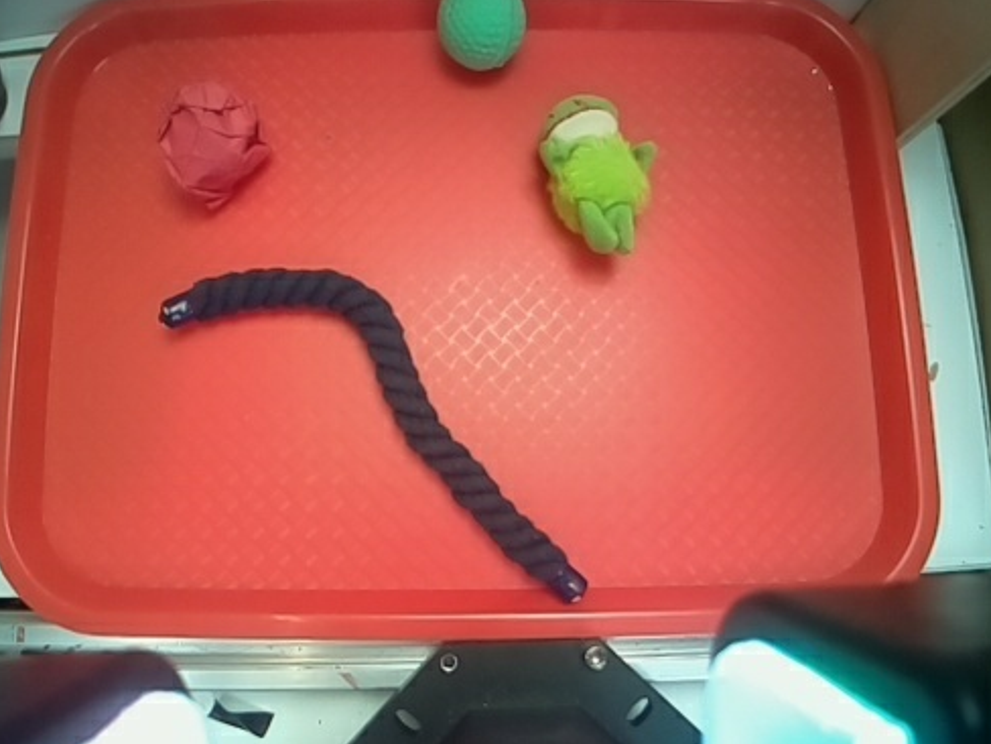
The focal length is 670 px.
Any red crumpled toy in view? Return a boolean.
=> true
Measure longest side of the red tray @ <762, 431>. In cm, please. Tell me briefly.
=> The real-world length of the red tray @ <762, 431> comes to approximately 41.2 cm.
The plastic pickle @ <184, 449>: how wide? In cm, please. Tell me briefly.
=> I'd need a view that shows the plastic pickle, and this one doesn't.
